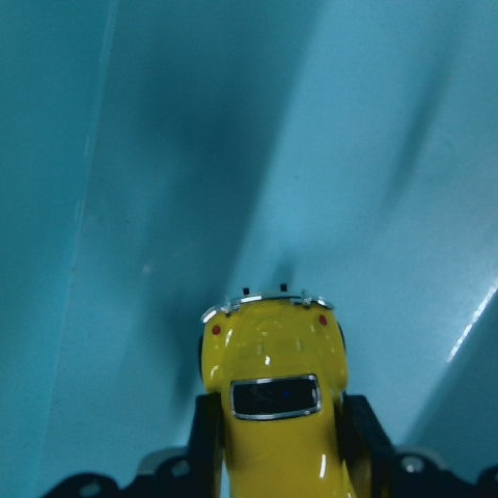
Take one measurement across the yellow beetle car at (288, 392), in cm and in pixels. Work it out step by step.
True span: about 3.6 cm
Opposite edges: (220, 396), (344, 390)
Span in the image = sqrt((344 - 220)^2 + (396 - 390)^2) = 124 px
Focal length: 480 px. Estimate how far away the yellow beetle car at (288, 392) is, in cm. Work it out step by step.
Depth = focal length * true span / span in the image = 480 * 3.6 / 124 = 13.9 cm
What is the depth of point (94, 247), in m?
0.181
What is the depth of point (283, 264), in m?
0.181
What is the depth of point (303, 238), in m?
0.176
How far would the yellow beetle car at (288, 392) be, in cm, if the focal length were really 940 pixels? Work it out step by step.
Depth = focal length * true span / span in the image = 940 * 3.6 / 124 = 27.3 cm
